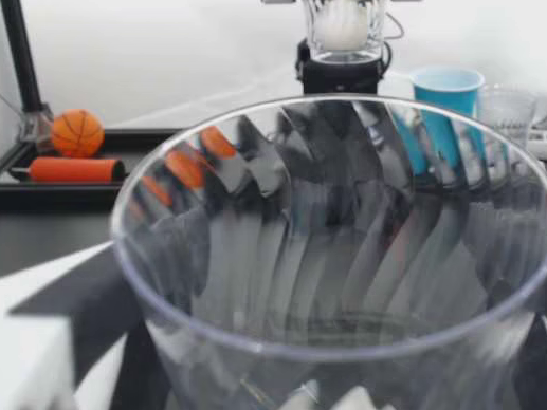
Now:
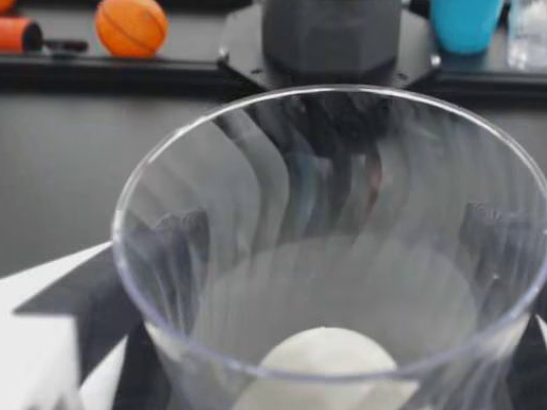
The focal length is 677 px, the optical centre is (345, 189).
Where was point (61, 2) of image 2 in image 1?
[134, 147]
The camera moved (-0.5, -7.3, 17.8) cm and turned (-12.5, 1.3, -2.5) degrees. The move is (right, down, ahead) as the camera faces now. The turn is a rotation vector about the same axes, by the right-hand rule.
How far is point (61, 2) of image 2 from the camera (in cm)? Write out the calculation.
In image 1: (134, 147)
Lens distortion: small
Corrected for the turn = (134, 147) rotated by (12.5, -1.3, 2.5) degrees = (114, -17)
Disparity in x = 114 − 61 = 53 px
Pixels from centre = 114 − 345 = -231 px
Depth = (focal length × move right − pixels from centre × move ahead) / disparity = (677 × (-0.5) − (-231) × 17.8) / 53 = (-338.5 − (-4111.8)) / 53 = 3773.3 / 53 = 71.2 cm
